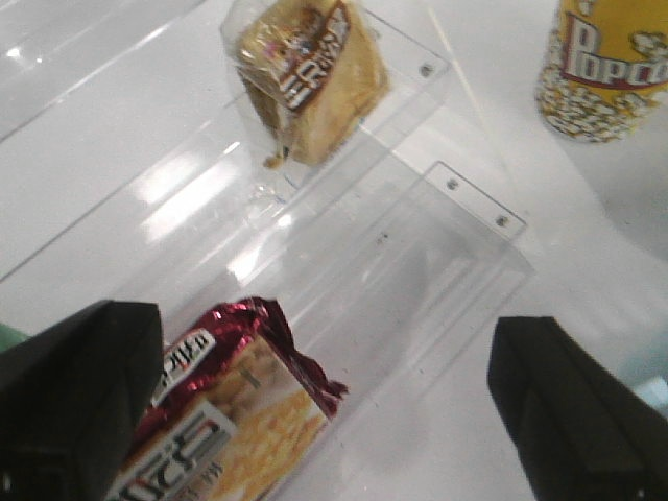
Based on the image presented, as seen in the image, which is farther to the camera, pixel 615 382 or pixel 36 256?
pixel 36 256

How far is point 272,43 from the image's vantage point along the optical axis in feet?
0.792

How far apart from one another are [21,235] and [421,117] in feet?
1.133

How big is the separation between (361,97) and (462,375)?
193mm

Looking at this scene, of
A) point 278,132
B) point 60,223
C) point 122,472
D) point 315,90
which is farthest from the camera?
point 60,223

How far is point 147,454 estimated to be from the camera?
8.59 inches

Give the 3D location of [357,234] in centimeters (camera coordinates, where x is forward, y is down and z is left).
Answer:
(39.6, 0.5, -1.8)

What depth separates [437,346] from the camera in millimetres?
352

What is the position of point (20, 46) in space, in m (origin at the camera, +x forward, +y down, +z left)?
(0.522, -0.183, 0.318)

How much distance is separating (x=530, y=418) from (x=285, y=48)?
0.664 feet

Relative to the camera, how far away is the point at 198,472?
0.243m

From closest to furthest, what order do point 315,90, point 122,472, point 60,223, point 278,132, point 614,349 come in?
point 122,472 < point 315,90 < point 278,132 < point 614,349 < point 60,223

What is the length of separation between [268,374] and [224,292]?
5.57 inches

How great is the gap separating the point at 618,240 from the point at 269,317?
0.274 m

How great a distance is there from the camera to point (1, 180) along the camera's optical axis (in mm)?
447

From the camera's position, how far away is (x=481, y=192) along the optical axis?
0.402 meters

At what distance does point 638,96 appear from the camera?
0.359 m

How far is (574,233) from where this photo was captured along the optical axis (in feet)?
1.254

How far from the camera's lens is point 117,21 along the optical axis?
52.8 centimetres

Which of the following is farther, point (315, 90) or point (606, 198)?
point (606, 198)

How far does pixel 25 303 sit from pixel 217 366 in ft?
0.792

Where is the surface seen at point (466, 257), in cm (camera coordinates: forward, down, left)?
(38.0, 2.2, -9.7)
